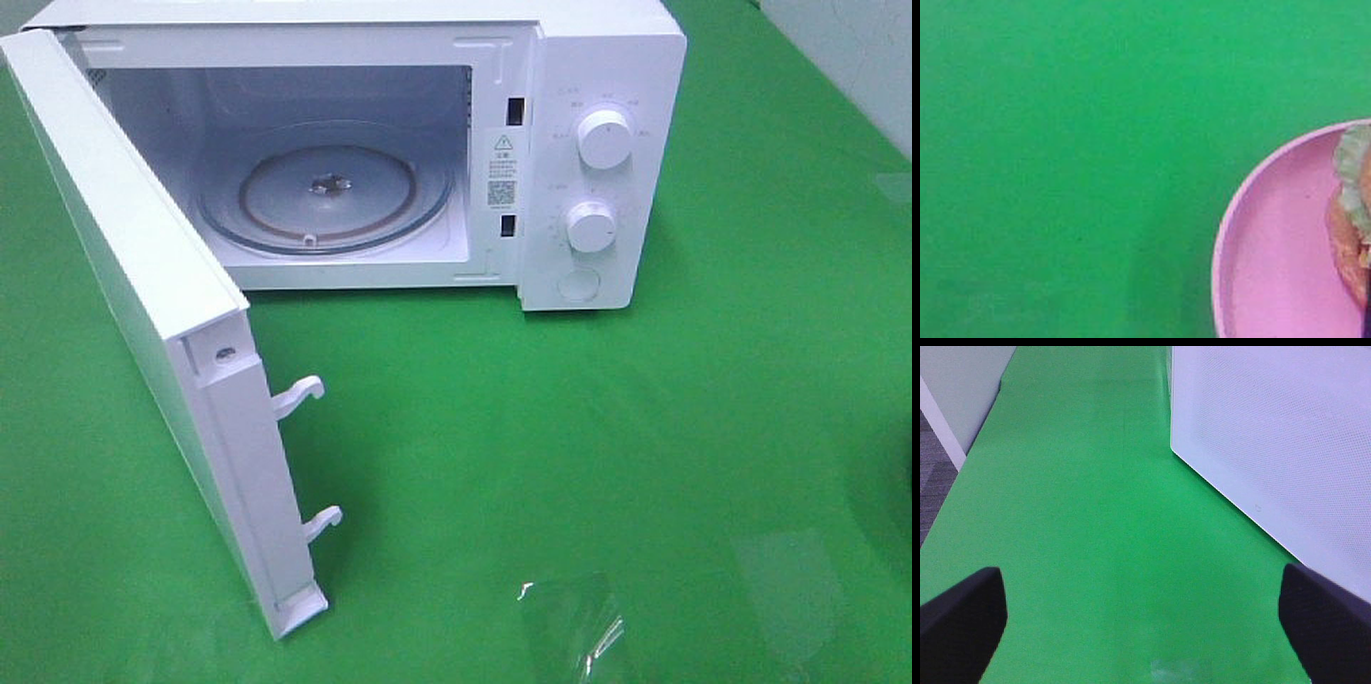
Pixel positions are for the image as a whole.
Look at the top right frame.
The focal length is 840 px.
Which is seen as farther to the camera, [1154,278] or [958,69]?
[958,69]

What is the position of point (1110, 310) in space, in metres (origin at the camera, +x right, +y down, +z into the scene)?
(-0.016, 0.063, 0.387)

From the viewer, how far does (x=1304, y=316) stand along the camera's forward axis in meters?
0.384

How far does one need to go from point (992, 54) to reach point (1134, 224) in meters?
0.139

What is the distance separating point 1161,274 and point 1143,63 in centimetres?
13.7

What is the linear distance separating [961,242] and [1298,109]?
19.3cm

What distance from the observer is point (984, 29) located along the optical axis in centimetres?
49.1

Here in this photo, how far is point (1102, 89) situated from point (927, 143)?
99mm

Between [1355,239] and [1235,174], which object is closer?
[1355,239]

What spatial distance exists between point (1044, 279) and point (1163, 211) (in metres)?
0.068

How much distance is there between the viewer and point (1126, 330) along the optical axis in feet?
1.252

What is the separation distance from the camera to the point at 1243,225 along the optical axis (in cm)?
39.6

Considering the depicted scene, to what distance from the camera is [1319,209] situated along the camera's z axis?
0.414 m

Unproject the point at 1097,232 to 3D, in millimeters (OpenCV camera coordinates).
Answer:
(-23, 30, 411)

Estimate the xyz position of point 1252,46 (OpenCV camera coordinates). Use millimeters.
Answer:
(63, -72, 493)

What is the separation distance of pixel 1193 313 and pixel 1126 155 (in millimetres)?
93

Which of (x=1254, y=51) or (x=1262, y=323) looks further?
(x=1254, y=51)

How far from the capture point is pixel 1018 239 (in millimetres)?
407

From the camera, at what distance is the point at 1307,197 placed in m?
0.416

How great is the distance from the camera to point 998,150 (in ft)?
1.436

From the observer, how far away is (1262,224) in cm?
40.3
